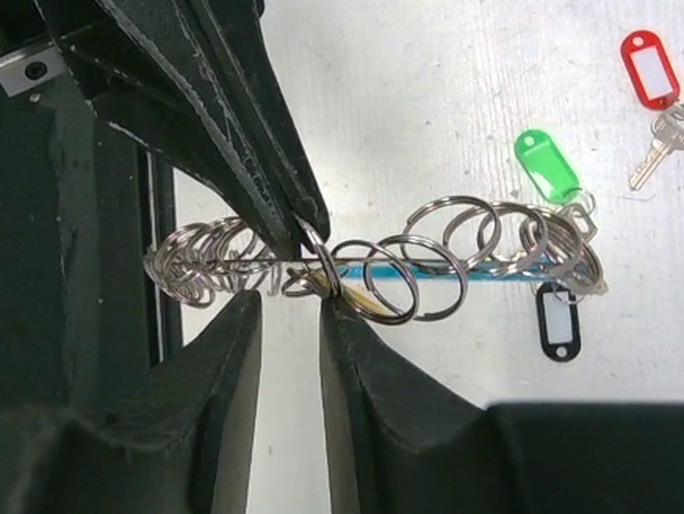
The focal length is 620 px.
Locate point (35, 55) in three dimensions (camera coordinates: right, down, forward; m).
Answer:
(-0.083, -0.054, 0.159)

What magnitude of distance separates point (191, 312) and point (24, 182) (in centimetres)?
16.1

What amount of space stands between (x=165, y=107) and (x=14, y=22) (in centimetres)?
4.7

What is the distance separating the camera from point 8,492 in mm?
30

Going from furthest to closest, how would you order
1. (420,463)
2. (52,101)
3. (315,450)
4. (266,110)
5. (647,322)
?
(52,101) > (315,450) > (647,322) > (266,110) > (420,463)

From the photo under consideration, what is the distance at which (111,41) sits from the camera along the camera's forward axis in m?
0.147

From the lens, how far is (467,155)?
15.17 inches

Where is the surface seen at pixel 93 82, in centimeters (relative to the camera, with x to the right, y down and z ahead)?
(-6.7, -4.7, 16.1)

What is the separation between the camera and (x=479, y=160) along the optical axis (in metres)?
0.384

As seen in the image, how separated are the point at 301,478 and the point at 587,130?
279 millimetres

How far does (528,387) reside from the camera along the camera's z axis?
379mm

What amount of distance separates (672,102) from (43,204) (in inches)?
16.44

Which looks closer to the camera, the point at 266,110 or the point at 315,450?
the point at 266,110

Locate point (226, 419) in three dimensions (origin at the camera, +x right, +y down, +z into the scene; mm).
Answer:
(-15, 21, 80)

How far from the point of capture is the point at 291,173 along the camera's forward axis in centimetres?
13.0

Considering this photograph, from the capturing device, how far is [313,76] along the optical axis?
15.80 inches

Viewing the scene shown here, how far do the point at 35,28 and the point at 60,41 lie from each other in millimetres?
20

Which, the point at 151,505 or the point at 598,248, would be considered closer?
the point at 151,505

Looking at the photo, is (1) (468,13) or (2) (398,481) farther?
(1) (468,13)

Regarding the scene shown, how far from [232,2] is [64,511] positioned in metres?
0.110

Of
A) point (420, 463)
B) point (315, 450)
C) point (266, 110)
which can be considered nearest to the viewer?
point (420, 463)

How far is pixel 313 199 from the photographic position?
134 mm

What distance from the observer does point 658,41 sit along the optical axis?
0.367 metres
